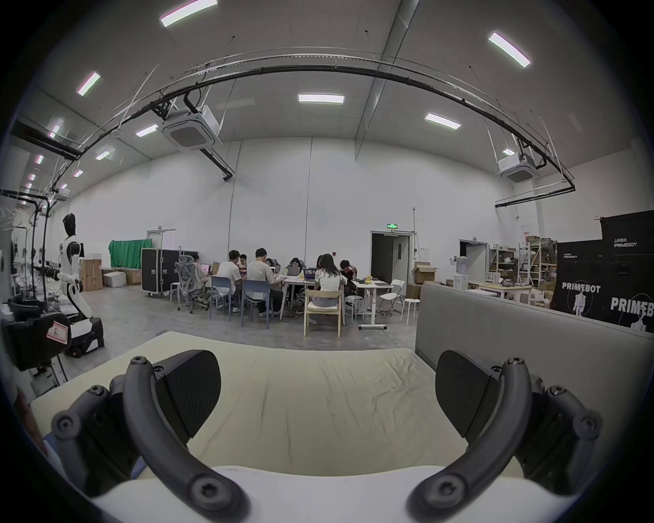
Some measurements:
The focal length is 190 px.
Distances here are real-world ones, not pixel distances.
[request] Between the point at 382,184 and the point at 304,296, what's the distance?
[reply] 4.59 meters
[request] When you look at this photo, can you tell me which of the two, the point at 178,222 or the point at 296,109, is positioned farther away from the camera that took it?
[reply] the point at 178,222
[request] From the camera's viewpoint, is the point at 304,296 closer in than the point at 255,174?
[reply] yes
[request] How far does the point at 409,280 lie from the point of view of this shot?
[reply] 6.32 meters
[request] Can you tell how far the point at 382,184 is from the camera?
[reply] 6.20 meters
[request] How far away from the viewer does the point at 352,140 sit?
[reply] 6.12 meters
